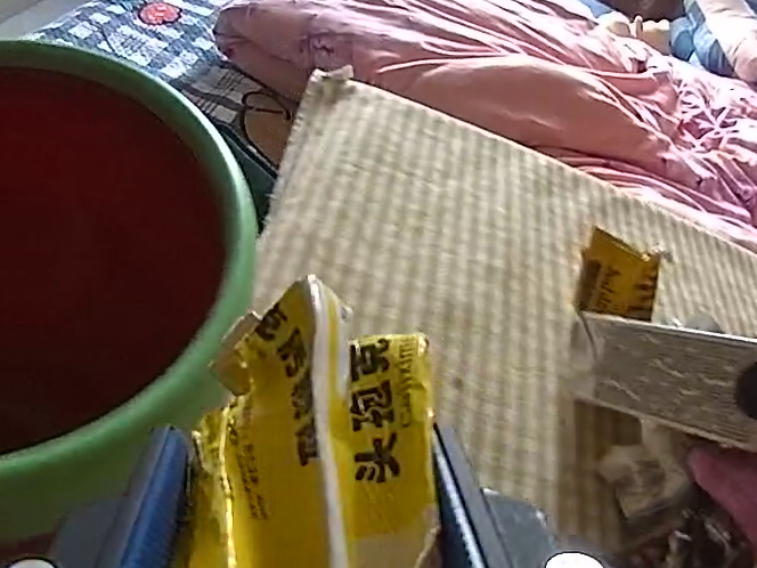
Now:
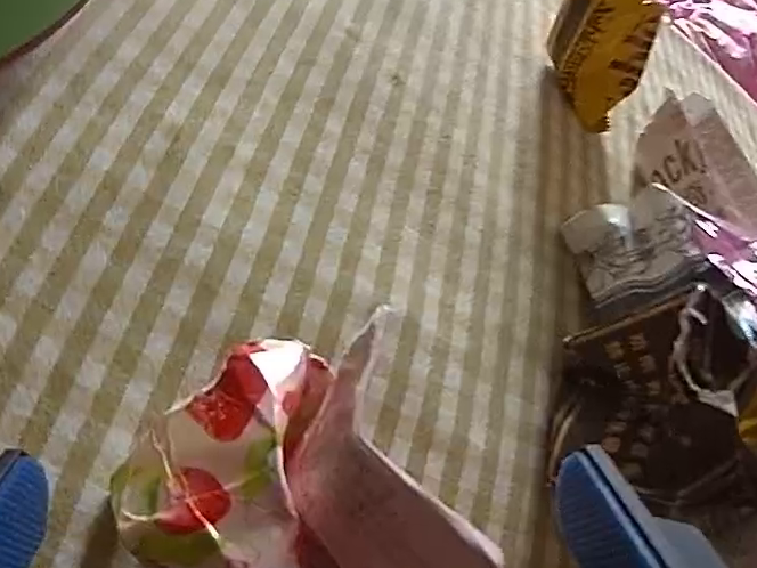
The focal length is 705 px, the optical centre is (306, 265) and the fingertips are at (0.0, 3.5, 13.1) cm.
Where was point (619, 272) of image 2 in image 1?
[640, 496]
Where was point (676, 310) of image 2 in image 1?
[669, 533]
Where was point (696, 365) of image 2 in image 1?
out of view
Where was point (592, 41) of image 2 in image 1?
[607, 299]
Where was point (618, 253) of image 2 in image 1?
[637, 484]
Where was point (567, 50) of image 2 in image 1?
[589, 305]
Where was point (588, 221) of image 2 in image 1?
[616, 459]
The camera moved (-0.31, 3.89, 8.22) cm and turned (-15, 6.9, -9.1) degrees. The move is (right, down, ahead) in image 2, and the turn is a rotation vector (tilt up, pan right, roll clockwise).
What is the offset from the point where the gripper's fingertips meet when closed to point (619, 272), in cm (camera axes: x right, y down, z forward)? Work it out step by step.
Same point in image 1: (640, 496)
Lens distortion: too large to triangulate
Depth: about 19.7 cm
Right of the camera: about 9.4 cm
Down from the camera: about 0.2 cm
From the fingertips = (right, down, depth) - fingertips = (9.4, 0.2, 19.7) - (0.0, 3.5, 13.1) = (9.4, -3.3, 6.6) cm
Is that point where the fingertips would close? no
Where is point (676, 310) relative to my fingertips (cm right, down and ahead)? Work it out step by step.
Same point in image 1: (669, 533)
Lens distortion: too large to triangulate
Depth: about 15.8 cm
Right of the camera: about 9.2 cm
Down from the camera: about 1.1 cm
From the fingertips = (right, down, depth) - fingertips = (9.2, 1.1, 15.8) - (0.0, 3.5, 13.1) = (9.2, -2.4, 2.7) cm
Is that point where the fingertips would close? no
